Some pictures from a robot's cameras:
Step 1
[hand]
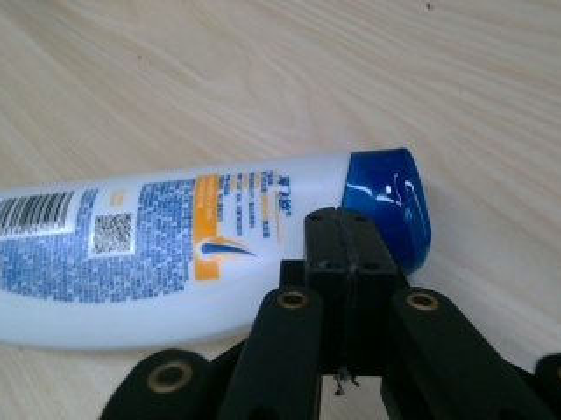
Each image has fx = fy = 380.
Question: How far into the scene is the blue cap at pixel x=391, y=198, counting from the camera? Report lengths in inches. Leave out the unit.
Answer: 4.0

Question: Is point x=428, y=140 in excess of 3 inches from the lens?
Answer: yes

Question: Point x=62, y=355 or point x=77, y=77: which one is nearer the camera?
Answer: point x=62, y=355

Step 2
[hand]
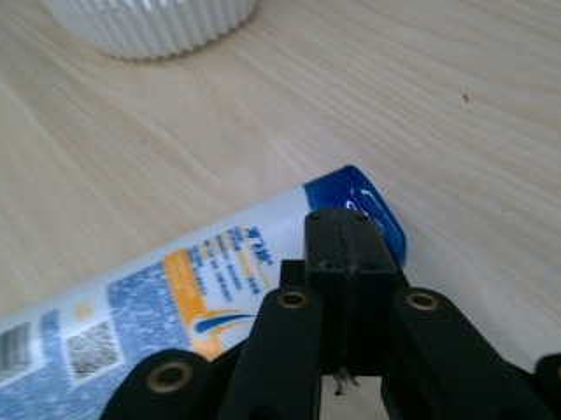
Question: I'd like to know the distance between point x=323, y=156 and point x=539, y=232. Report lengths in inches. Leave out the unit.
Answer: 3.7

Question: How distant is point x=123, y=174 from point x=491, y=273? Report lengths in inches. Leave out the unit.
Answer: 6.6

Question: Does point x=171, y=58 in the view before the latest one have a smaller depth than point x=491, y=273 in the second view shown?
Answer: no

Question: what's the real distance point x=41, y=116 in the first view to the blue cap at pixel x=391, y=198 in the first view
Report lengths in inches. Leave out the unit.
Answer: 7.4

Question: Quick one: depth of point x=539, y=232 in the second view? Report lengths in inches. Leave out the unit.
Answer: 5.7

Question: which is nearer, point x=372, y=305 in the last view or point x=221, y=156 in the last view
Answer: point x=372, y=305 in the last view

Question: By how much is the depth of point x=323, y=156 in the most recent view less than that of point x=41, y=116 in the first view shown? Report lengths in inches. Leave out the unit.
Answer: 1.1

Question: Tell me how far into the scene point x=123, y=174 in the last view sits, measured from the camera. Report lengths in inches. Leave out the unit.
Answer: 7.3

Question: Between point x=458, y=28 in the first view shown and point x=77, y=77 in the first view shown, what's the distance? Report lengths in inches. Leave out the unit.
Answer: 8.0

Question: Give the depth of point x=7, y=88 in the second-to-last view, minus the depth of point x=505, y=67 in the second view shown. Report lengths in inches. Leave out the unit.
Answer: 1.1

